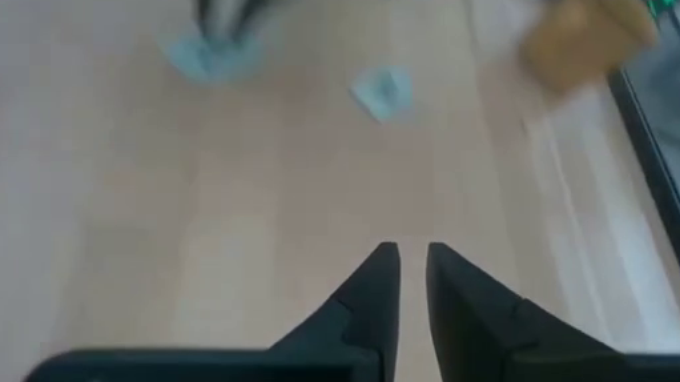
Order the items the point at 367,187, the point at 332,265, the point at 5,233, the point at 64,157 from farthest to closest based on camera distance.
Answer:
the point at 367,187 > the point at 332,265 > the point at 64,157 > the point at 5,233

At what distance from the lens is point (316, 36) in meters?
0.334

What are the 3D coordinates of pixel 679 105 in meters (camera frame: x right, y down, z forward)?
(2.517, -0.634, 3.008)

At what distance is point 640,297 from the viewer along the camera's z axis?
373mm

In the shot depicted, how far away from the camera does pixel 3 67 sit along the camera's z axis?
0.732 ft

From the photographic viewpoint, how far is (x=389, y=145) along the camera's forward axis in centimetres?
31.6

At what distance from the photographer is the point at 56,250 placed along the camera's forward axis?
7.72 inches

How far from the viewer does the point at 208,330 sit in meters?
0.207

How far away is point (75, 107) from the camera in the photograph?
229 millimetres

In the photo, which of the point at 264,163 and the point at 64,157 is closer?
the point at 64,157

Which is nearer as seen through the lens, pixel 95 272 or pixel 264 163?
pixel 95 272

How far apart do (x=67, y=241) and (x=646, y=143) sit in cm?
57.4

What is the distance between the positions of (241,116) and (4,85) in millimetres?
114

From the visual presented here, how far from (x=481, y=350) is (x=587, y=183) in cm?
41.6

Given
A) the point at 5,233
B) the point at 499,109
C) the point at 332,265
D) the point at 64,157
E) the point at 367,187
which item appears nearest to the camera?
the point at 5,233

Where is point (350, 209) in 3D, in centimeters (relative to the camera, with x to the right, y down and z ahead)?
(0.7, 1.2, 27.5)

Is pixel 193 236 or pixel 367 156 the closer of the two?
pixel 193 236

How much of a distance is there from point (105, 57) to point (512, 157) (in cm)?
31.5

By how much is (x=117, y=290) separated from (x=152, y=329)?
2.3 centimetres

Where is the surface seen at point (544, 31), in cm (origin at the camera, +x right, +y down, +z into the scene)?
(21.0, -16.3, 42.8)

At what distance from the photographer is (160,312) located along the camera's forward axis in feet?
0.664

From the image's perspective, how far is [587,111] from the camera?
0.480 metres

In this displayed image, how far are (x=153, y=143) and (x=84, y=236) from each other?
0.060 metres
